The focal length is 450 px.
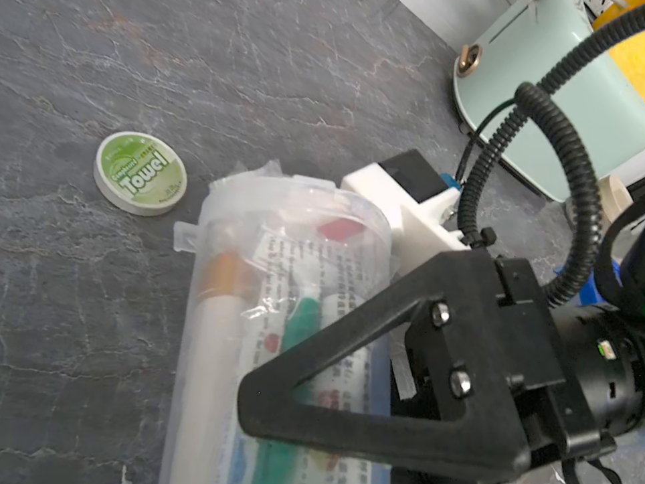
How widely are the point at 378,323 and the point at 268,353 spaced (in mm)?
37

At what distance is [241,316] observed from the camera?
153 millimetres

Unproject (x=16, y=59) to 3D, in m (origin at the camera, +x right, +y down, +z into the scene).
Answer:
(-0.158, -0.089, 0.277)

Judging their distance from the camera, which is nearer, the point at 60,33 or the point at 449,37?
the point at 60,33

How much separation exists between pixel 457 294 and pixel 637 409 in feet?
0.302

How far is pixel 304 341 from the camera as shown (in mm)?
133

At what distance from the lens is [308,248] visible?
164mm

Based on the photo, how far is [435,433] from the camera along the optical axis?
0.112 m

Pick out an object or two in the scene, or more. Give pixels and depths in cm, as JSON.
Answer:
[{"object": "green stick", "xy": [272, 451], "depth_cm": 12.6}, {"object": "tan cap", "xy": [223, 275], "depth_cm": 16.3}]

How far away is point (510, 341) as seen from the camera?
0.414 feet

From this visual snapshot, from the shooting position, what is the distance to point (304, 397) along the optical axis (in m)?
0.131

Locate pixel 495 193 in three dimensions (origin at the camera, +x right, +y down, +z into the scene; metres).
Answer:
(0.213, -0.055, 0.528)

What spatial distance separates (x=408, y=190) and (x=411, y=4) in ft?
1.666

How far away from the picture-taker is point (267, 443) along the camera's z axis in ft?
0.417

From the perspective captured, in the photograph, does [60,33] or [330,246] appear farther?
[60,33]

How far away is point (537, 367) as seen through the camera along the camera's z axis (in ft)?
0.404

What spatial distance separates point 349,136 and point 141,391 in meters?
0.260
